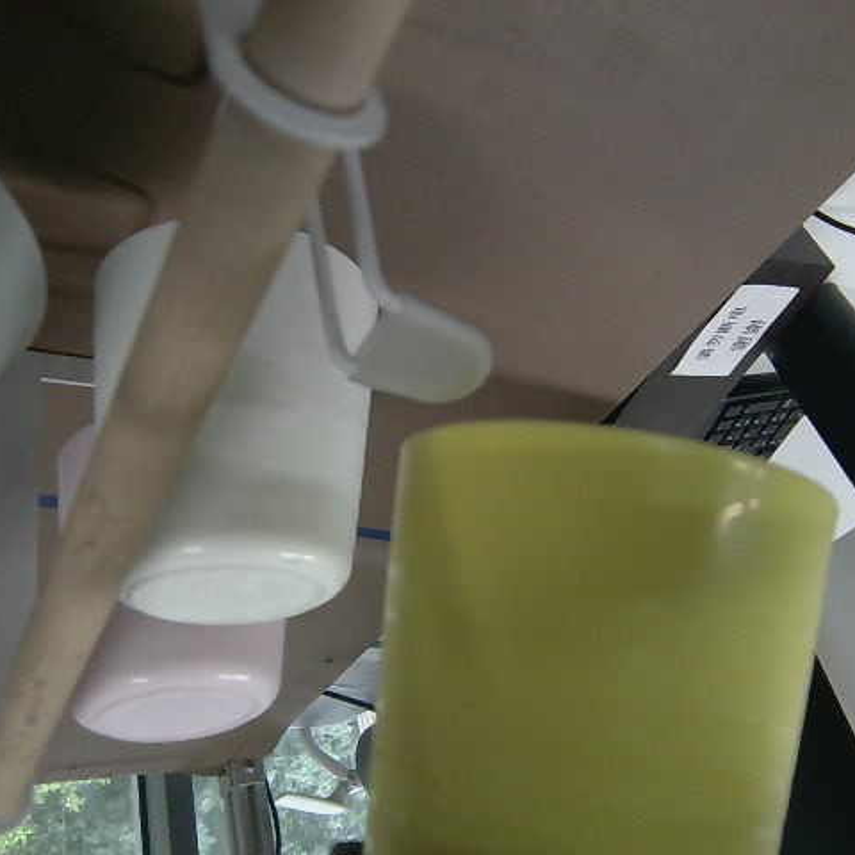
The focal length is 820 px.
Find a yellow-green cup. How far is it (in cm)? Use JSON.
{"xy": [599, 658], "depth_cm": 11.5}
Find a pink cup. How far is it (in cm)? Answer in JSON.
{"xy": [175, 688], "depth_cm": 21.8}
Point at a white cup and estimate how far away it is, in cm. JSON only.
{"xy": [244, 464], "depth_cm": 17.4}
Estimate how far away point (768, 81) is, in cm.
32.4
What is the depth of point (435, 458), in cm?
13.2
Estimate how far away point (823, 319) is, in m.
0.593
